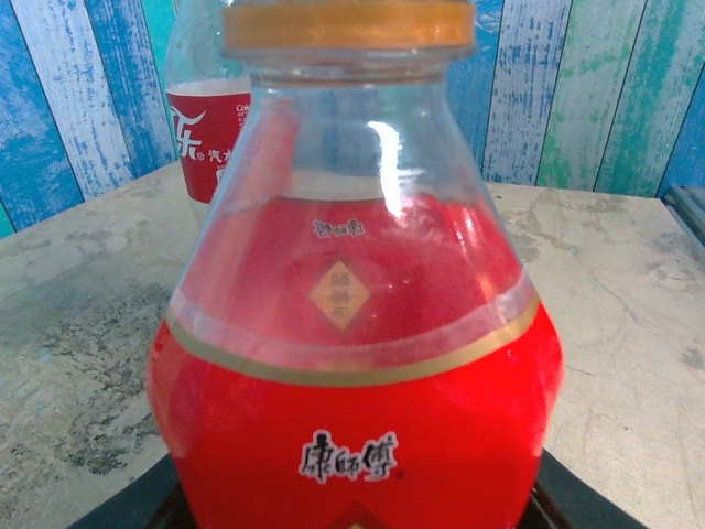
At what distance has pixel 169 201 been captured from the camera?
552mm

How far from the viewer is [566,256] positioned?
1.375ft

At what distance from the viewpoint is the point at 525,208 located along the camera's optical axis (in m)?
0.524

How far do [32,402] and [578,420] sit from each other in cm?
33.2

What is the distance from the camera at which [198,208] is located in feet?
0.898

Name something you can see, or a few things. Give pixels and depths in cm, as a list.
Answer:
- red bottle [353,418]: 4.2 cm
- red label [210,117]: 23.5 cm

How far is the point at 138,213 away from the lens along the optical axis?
1.697 ft

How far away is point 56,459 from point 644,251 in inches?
19.95

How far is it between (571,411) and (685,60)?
50.9 centimetres

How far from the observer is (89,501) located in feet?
0.687

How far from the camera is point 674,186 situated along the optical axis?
585mm

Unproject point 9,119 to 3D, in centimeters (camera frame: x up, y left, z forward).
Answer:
(16.1, 38.2, 47.1)

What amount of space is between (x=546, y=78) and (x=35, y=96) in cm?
63.7

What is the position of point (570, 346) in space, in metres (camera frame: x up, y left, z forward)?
(-0.058, -0.154, 0.305)

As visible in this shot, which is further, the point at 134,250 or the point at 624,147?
the point at 624,147

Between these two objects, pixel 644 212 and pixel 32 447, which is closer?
pixel 32 447

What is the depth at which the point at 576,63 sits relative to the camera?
1.822 ft

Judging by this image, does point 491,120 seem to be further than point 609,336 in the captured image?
Yes
